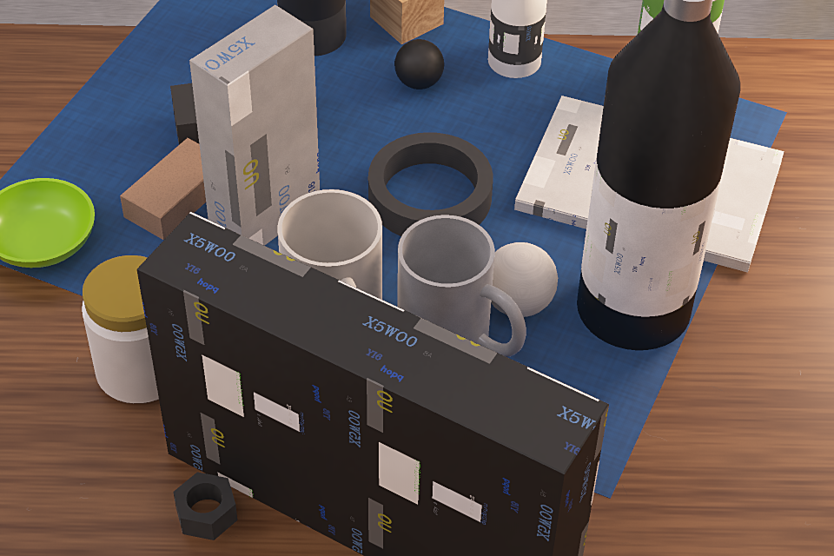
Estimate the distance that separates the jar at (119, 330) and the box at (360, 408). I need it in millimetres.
about 227 mm
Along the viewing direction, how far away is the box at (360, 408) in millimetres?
about 991 mm
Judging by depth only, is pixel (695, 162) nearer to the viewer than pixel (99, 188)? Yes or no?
yes
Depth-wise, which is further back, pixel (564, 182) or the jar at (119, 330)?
pixel (564, 182)
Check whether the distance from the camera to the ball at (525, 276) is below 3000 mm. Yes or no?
yes
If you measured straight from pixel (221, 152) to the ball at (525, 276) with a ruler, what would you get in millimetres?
about 242 mm
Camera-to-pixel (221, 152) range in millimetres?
about 1214 mm
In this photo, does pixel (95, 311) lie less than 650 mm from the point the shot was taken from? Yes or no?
no
